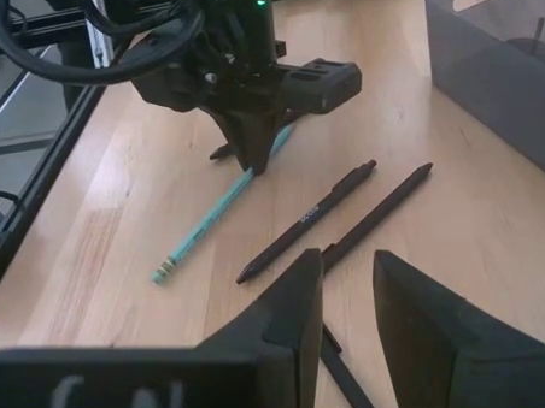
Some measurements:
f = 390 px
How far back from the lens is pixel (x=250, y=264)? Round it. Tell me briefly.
Approximately 28 centimeters.
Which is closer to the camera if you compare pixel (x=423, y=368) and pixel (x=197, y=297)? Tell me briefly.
Looks like pixel (x=423, y=368).
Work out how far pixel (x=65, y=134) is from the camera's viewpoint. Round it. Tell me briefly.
Depth: 47 centimeters.
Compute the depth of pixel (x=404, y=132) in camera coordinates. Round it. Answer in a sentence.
The camera is 33 centimeters from pixel (x=404, y=132).
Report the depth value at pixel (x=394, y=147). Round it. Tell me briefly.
Close to 33 centimeters.
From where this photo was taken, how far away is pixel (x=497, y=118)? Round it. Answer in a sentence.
It's roughly 30 centimeters from the lens.
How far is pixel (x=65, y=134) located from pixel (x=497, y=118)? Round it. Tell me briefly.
~45 centimeters
